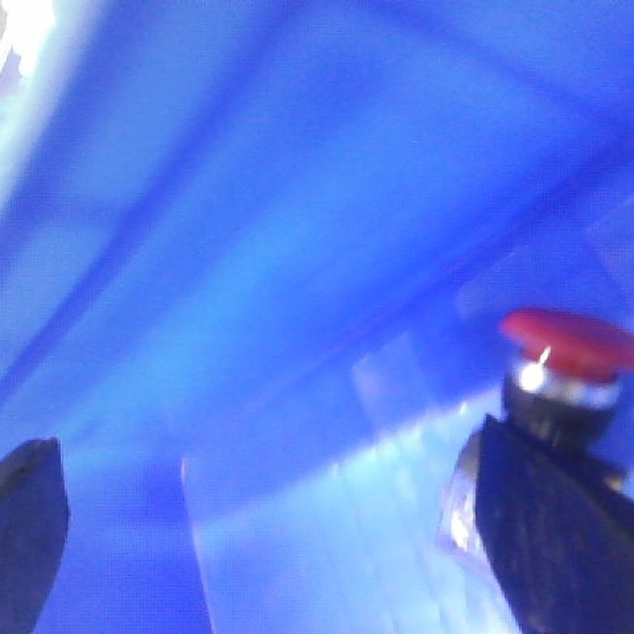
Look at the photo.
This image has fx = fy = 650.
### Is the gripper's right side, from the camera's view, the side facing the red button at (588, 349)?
Yes.

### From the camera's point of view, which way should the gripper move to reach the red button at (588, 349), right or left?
Right.

